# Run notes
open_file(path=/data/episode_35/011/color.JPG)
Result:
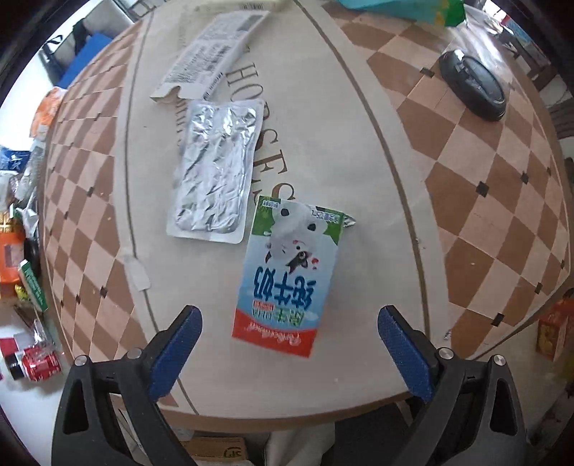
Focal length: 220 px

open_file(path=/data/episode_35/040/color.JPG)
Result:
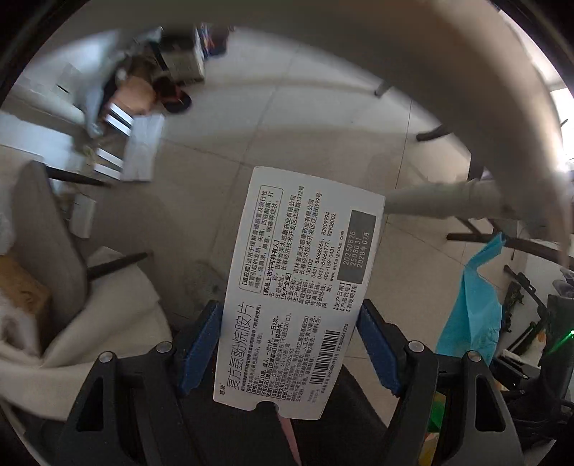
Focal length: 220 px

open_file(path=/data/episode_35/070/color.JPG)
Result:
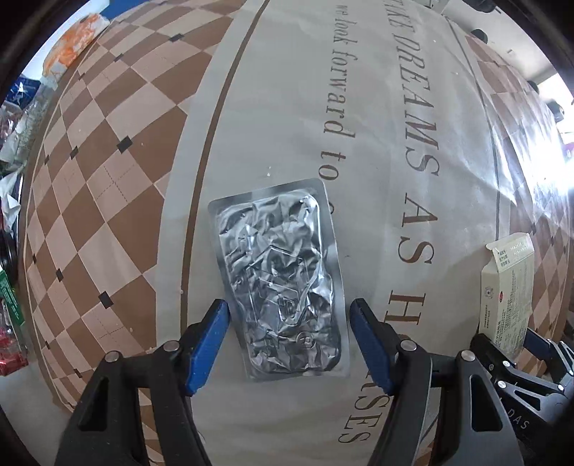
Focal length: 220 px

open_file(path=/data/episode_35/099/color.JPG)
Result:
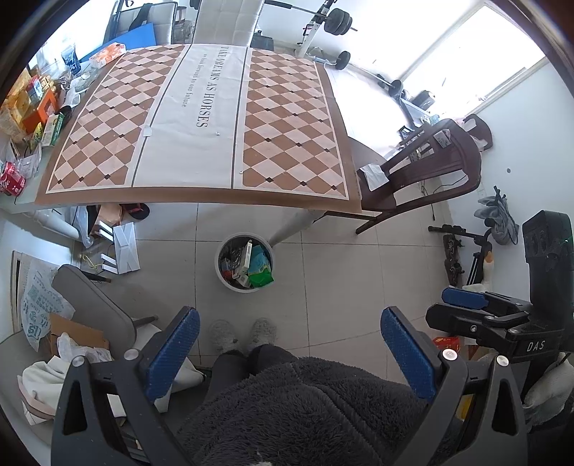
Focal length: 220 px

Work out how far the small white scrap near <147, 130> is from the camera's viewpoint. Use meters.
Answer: I'd say 0.403 m.
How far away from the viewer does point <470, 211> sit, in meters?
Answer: Looks like 1.597 m.
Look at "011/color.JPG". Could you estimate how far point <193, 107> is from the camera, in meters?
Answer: Depth: 0.177 m.
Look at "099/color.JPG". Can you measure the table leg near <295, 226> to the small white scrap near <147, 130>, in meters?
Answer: Somewhere around 0.609 m.
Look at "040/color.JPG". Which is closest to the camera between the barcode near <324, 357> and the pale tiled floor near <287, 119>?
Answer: It looks like the barcode is nearer.
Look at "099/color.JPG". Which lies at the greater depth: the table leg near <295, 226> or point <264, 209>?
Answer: Point <264, 209> is further away.
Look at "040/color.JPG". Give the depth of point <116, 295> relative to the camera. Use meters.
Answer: Maybe 0.421 m.
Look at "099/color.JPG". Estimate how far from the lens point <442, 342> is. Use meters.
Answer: About 1.322 m.
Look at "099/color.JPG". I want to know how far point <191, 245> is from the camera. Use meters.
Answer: 1.049 m from the camera.
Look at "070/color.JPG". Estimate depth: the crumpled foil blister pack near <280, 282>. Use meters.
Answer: Roughly 0.101 m from the viewpoint.
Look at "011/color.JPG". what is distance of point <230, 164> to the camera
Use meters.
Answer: About 0.169 m from the camera.
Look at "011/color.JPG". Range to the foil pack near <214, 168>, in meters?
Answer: The depth is 0.171 m.
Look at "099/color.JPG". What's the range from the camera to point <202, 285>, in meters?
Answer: That's 1.023 m.
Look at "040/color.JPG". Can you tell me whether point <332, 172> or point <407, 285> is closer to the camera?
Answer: Point <332, 172> sits closer.
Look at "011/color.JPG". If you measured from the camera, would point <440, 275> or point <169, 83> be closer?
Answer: Going with point <440, 275>.
